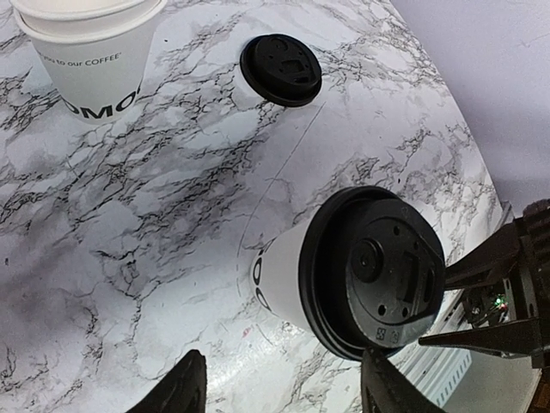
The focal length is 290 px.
which is nearer, the point at 117,340 or the point at 249,360
=> The point at 117,340.
What depth would a depth sensor at the camera report for the point at 160,239 (centimetres)?
=> Approx. 19.7 cm.
How far is the point at 249,360 from the point at 464,83 (centimetres)?
=> Approx. 59.8 cm.
Of the point at 464,83 and the point at 305,43, which one is farther from the camera?
=> The point at 464,83.
How far into the scene is the point at 502,379, counting from the camera (centimetres)?
=> Approx. 38.4 cm.
